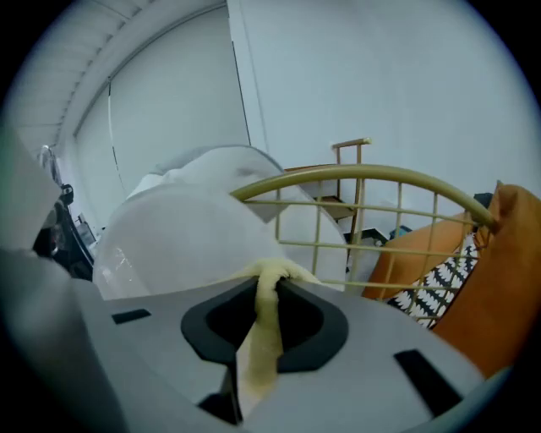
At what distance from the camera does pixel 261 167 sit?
0.237 metres

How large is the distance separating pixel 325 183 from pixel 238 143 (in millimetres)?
758

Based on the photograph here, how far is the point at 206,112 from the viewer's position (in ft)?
2.756

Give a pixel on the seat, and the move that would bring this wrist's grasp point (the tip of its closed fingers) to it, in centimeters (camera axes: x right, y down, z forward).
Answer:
(182, 242), offset (-8.3, -2.4, 0.5)

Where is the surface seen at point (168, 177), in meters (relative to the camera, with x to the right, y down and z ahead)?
(-0.272, -0.096, 0.277)

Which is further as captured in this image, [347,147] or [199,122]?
[199,122]

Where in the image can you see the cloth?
(258, 334)

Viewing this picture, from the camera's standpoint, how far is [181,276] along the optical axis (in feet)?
0.360

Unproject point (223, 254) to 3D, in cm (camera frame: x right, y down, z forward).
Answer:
(-4.6, 3.9, 11.5)

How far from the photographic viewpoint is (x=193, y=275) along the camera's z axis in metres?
0.111

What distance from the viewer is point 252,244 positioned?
120mm

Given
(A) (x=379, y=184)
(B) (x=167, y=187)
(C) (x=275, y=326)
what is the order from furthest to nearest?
(A) (x=379, y=184), (B) (x=167, y=187), (C) (x=275, y=326)

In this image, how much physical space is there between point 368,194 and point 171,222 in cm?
117.1

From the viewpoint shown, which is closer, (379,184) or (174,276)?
(174,276)

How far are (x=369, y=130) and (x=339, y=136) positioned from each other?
0.248 metres

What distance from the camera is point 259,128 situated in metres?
0.735

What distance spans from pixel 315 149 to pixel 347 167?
818 mm

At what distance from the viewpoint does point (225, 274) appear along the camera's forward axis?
114 millimetres

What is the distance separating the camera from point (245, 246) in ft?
0.389
